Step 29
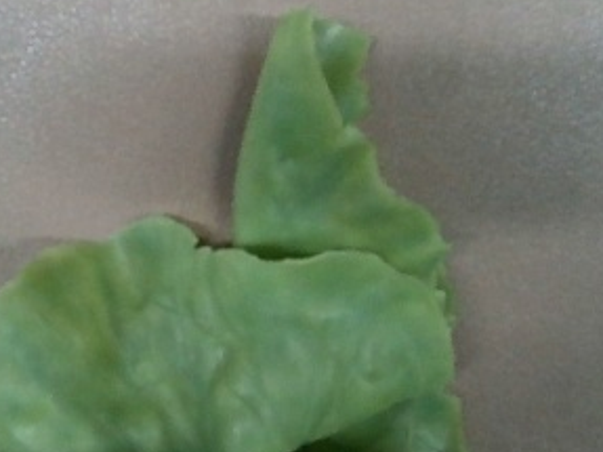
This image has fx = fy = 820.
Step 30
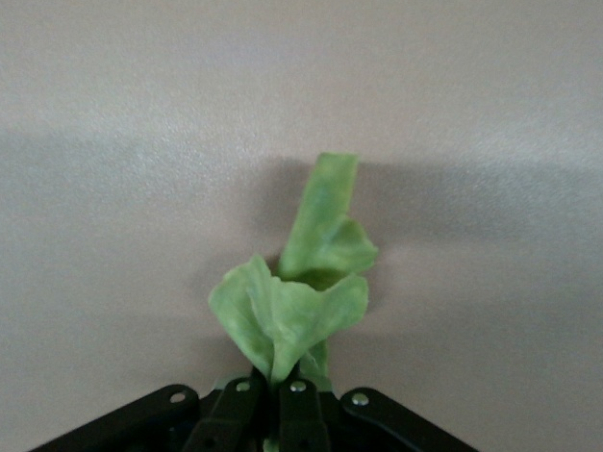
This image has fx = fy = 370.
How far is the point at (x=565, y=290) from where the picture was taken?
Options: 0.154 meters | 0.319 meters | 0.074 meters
0.154 meters
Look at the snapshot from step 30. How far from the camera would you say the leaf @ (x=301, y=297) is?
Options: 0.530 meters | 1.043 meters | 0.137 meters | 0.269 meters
0.137 meters
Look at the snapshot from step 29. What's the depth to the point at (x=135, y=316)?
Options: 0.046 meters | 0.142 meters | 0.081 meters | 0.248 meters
0.142 meters
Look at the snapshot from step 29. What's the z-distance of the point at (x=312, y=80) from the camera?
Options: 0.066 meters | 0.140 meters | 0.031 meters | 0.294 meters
0.140 meters
